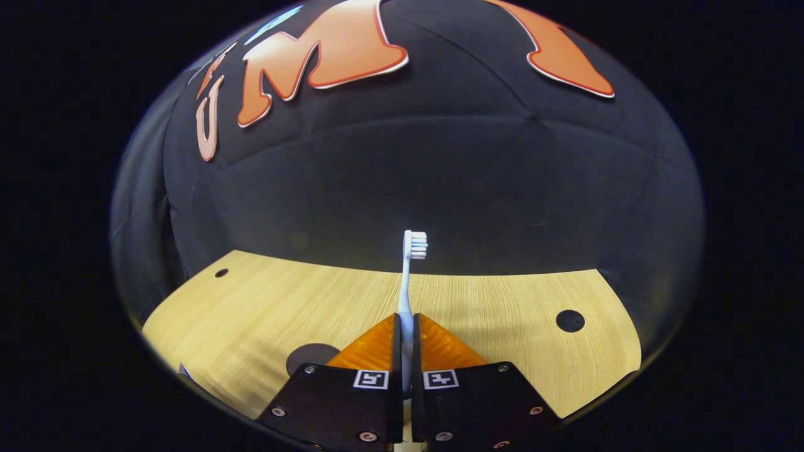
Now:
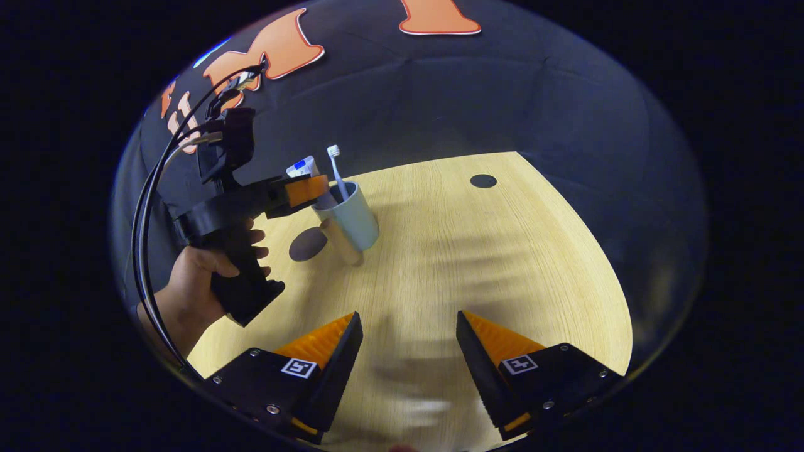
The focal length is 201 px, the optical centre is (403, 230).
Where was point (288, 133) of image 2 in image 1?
[318, 186]
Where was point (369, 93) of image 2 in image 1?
[462, 159]
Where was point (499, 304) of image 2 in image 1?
out of view
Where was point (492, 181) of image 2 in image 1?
[580, 321]
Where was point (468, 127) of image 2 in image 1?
[567, 239]
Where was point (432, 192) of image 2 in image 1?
[514, 341]
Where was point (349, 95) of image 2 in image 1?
[430, 154]
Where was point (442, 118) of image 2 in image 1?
[545, 223]
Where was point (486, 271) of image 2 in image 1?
out of view
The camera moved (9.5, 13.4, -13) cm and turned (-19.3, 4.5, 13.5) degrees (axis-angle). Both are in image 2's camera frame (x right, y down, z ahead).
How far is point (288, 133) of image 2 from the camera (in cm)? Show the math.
Match in image 1: (318, 186)
Lens distortion: too large to triangulate
Depth by eye ≈ 38.1 cm
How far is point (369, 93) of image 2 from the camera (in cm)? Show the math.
Match in image 1: (462, 159)
Lens distortion: too large to triangulate
Depth by eye ≈ 31.9 cm
